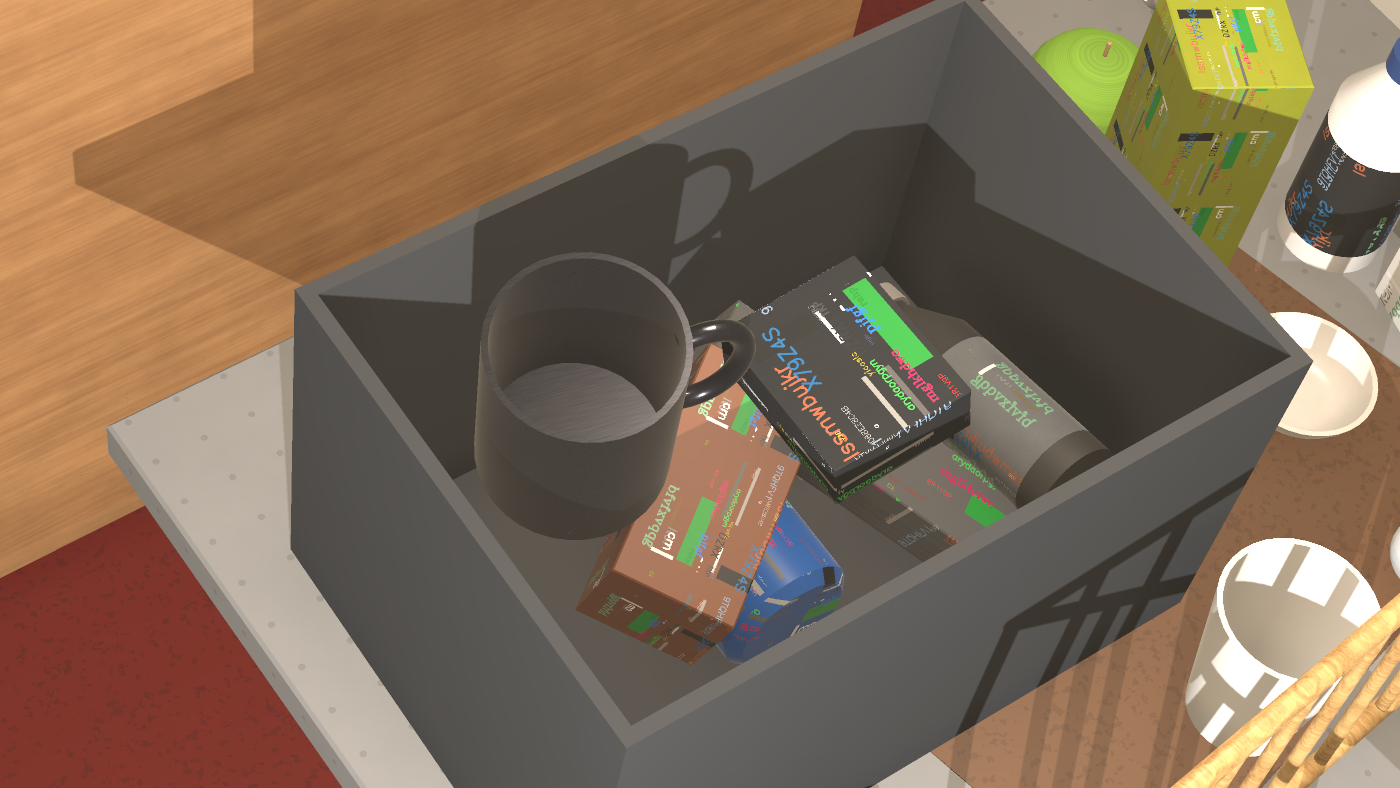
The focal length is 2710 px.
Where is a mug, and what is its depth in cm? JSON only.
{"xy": [588, 380], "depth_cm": 126.3}
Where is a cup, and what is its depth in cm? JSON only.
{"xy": [1276, 625], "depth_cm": 137.2}
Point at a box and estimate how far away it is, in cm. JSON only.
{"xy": [850, 380], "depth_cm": 123.3}
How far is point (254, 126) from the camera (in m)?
1.80
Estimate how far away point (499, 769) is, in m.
1.23
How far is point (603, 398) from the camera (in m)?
1.26
